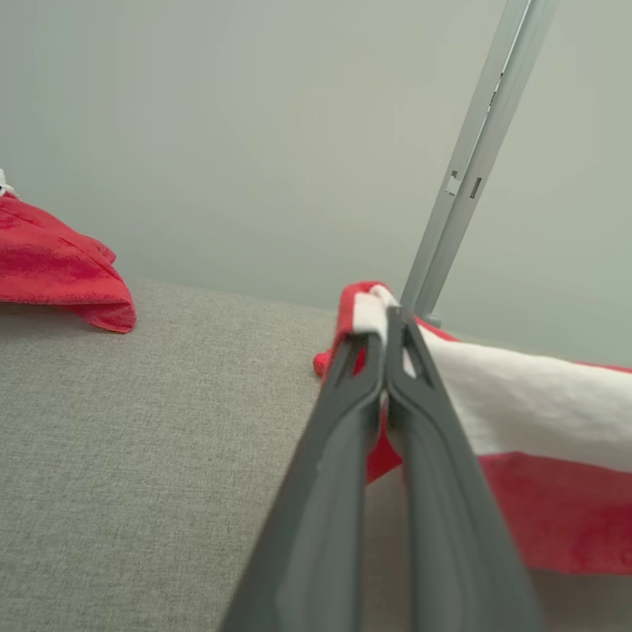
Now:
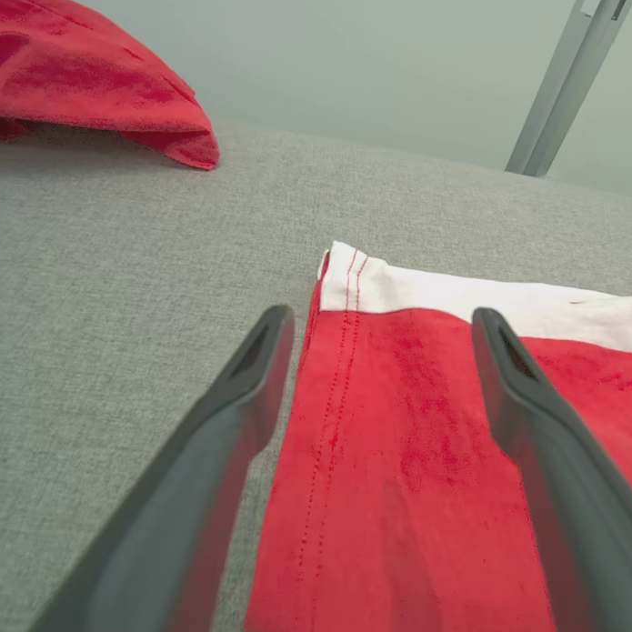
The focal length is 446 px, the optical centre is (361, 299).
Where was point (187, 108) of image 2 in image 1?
[112, 283]
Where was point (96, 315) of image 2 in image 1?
[17, 476]
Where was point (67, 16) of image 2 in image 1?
[15, 214]
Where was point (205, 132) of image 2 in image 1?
[126, 303]
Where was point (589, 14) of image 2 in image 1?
[453, 193]
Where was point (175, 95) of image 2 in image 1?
[101, 273]
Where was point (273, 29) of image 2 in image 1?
[191, 193]
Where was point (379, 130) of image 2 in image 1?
[284, 276]
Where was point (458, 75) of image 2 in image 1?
[351, 235]
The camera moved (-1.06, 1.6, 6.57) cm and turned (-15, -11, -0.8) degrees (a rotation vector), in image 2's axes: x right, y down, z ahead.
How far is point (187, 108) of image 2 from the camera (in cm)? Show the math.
Match in image 1: (112, 283)
Lens distortion: small
With the camera's turn undone = (112, 283) rotated by (15, 11, 0.8) degrees = (208, 166)
Disparity in y = 166 - 108 = 58 px
Pixels from centre = 166 - 299 = -133 px
Depth = (focal length · move down - pixels from centre · move ahead) / disparity = (446 · 1.6 - (-133) · 6.57) / 58 = (713.6 - (-873.81)) / 58 = 1587.41 / 58 = 27.4 cm
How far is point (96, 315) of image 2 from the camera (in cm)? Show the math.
Match in image 1: (17, 476)
Lens distortion: too large to triangulate
Depth ≈ 18.6 cm
